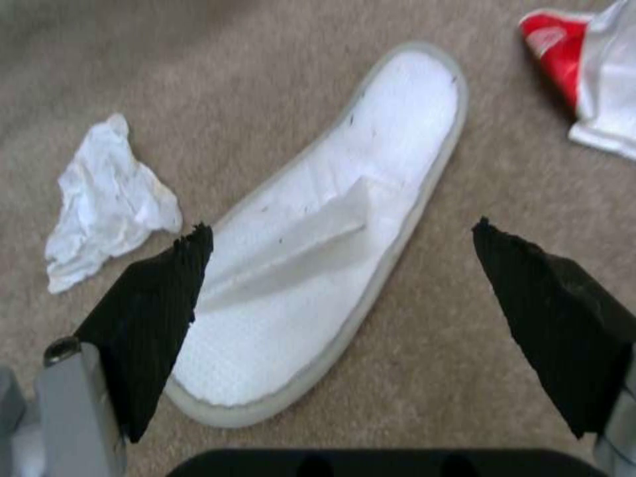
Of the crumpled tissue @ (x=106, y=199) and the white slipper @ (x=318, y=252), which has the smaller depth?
the white slipper

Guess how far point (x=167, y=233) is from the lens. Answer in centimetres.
~23.8 centimetres

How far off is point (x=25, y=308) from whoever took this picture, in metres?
~0.224 metres

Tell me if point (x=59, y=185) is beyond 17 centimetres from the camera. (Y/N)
Y

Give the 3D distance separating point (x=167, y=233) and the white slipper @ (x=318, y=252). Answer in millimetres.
~121 millimetres

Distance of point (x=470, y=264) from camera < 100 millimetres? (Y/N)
N

